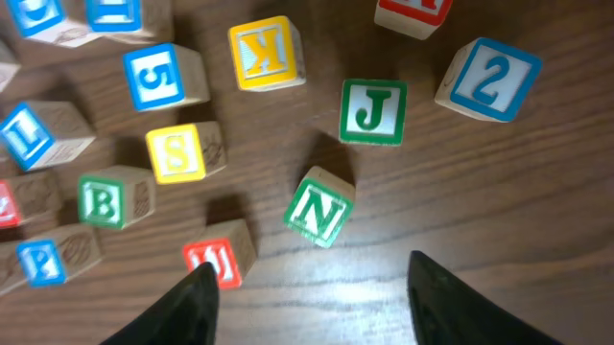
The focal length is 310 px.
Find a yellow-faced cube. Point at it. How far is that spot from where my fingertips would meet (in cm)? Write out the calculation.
Where the fingertips would meet: at (303, 285), depth ~ 9.5 cm
Yellow-faced cube: at (184, 145), depth ~ 16.7 cm
Forward = object depth - fingertip depth = 16.7 - 9.5 = 7.2 cm
Right of the fingertips ~ -6.4 cm
Down from the fingertips ~ -4.9 cm
Straight-line distance = sqrt(forward**2 + right**2 + down**2) = sqrt(7.2**2 + (-6.4)**2 + (-4.9)**2) = 10.8 cm
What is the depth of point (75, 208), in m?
0.22
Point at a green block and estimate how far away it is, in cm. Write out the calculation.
Pixel: (374, 100)
Edges: (370, 144), (375, 80)
Size in the image = sqrt((375 - 370)**2 + (144 - 80)**2) = 64 px
Real size ~ 3.0 cm
Distance from the camera = focal length * real size / size in the image = 310 * 3.0 / 64 = 14.5 cm
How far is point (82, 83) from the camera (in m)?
0.20
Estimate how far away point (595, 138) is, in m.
0.16
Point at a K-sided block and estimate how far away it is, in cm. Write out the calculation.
Pixel: (318, 211)
Edges: (296, 193), (345, 221)
Size in the image = sqrt((345 - 296)**2 + (221 - 193)**2) = 56 px
Real size ~ 2.9 cm
Distance from the camera = focal length * real size / size in the image = 310 * 2.9 / 56 = 16.1 cm
